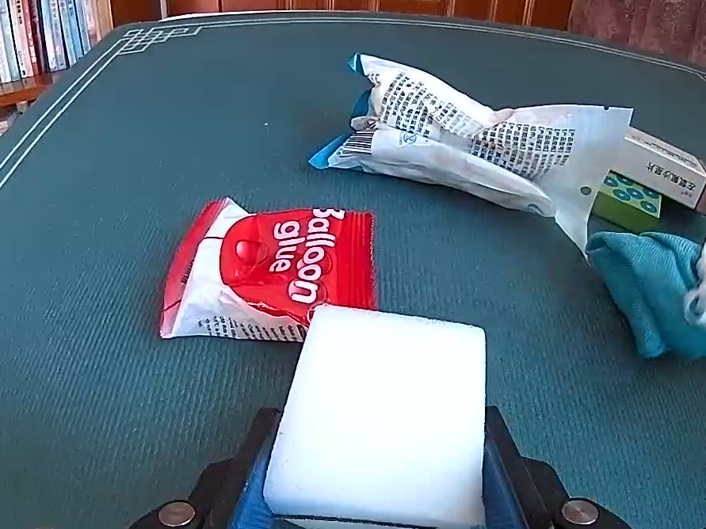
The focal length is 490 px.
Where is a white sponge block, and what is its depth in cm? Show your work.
Pixel: (380, 434)
Edges: (283, 414), (482, 441)
Size in the image = √((482 - 283)² + (441 - 414)²) = 201 px
True size ≈ 4.5 cm
Distance = focal length × true size / size in the image = 490 × 4.5 / 201 = 11.0 cm
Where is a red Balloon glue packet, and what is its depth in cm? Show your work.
Pixel: (244, 276)
Edges: (169, 267), (372, 272)
Size in the image = √((372 - 169)² + (272 - 267)²) = 203 px
True size ≈ 6.9 cm
Distance = focal length × true size / size in the image = 490 × 6.9 / 203 = 16.7 cm
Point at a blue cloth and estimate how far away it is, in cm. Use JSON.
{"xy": [649, 269], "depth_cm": 16.0}
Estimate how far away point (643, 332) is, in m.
0.165
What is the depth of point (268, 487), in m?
0.095
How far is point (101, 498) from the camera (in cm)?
12.0
